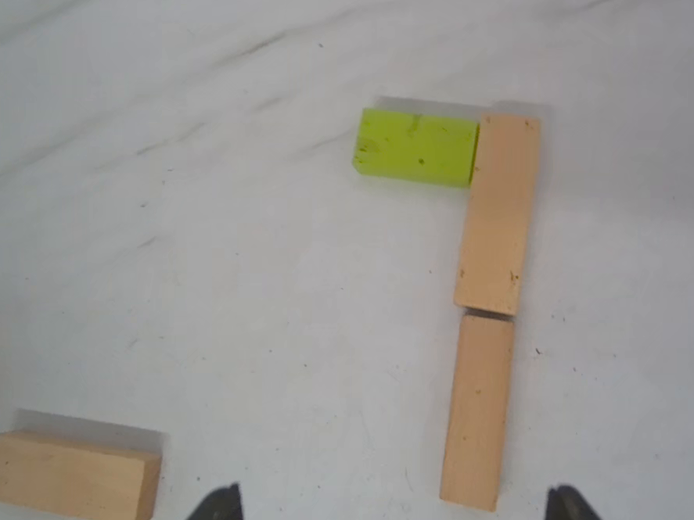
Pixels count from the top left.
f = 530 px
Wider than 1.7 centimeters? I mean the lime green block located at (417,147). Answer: yes
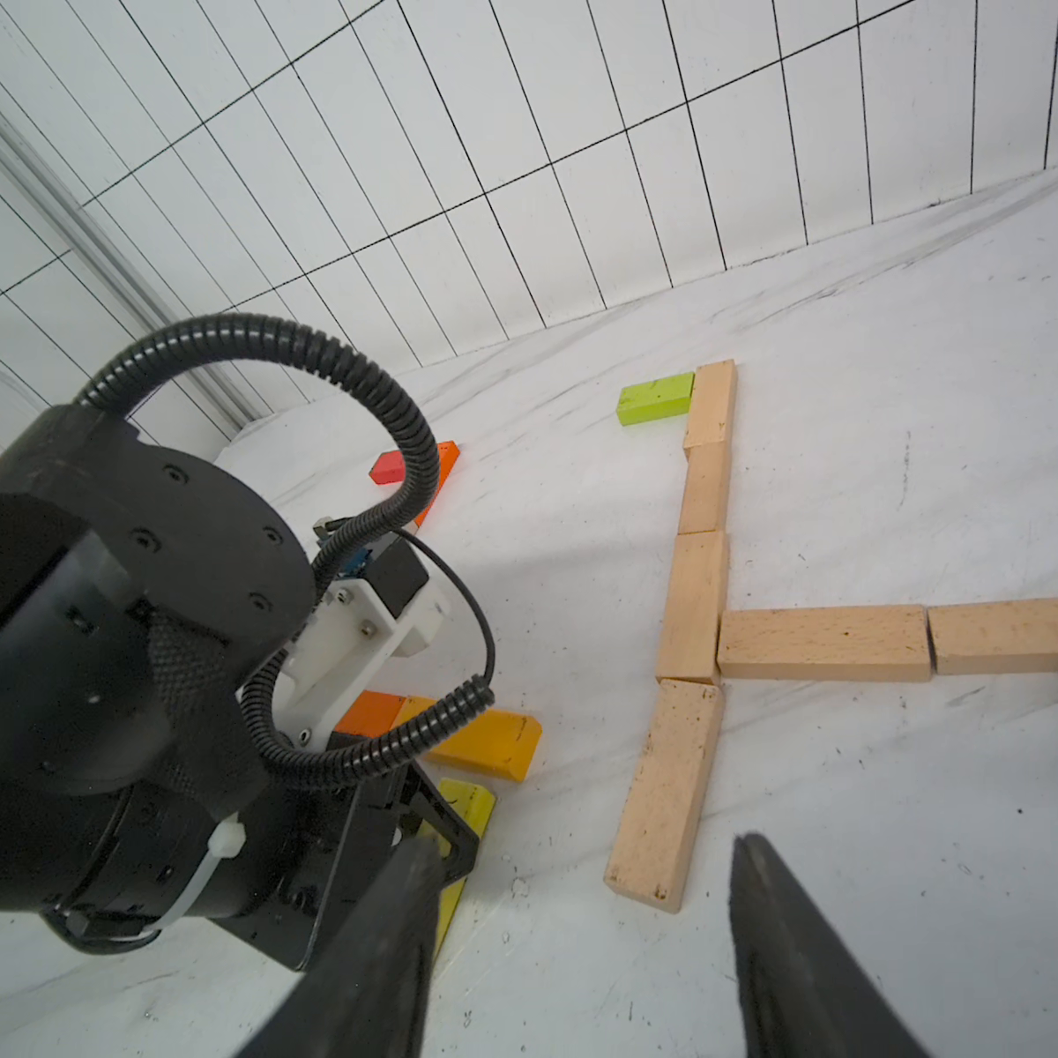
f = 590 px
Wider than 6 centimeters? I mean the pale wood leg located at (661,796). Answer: no
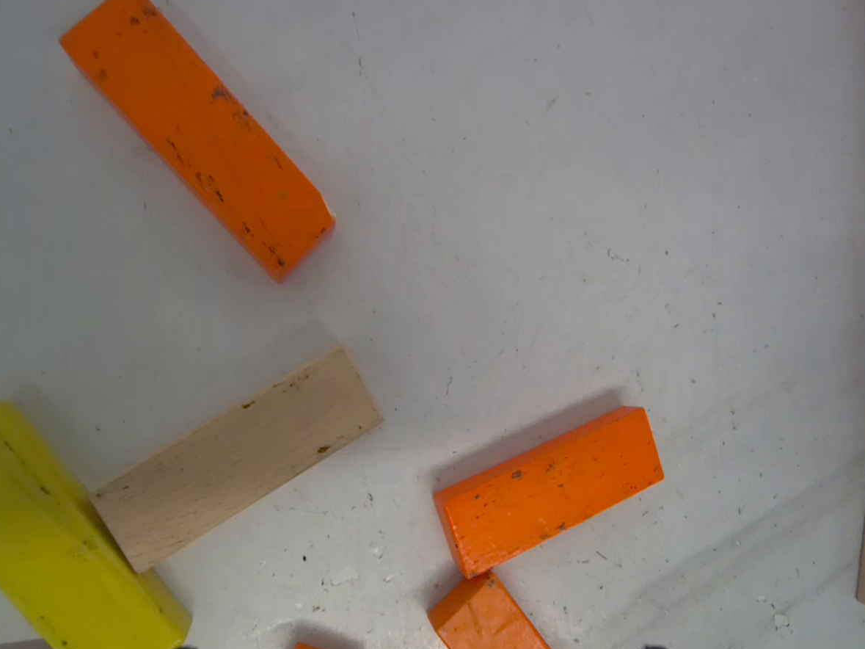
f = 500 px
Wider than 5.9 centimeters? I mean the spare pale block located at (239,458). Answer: no
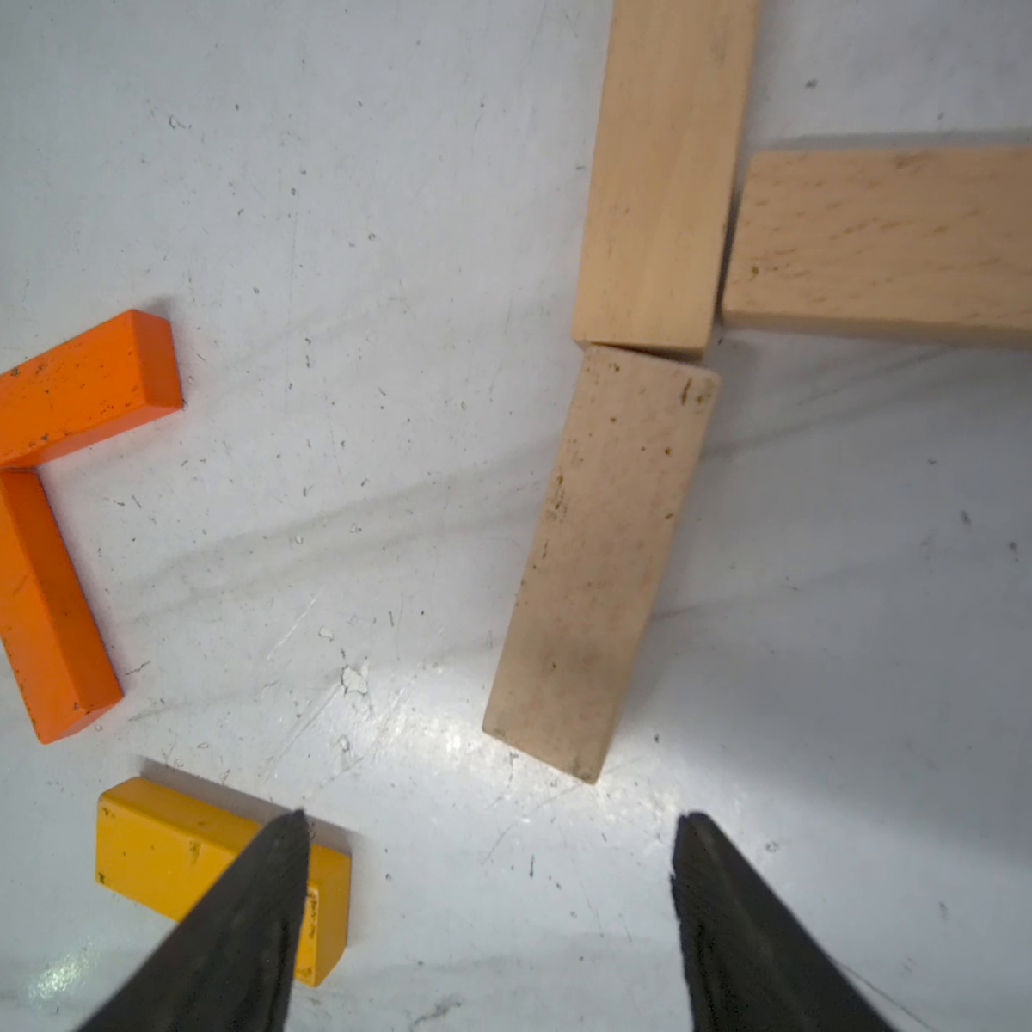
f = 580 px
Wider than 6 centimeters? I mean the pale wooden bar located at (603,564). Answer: no
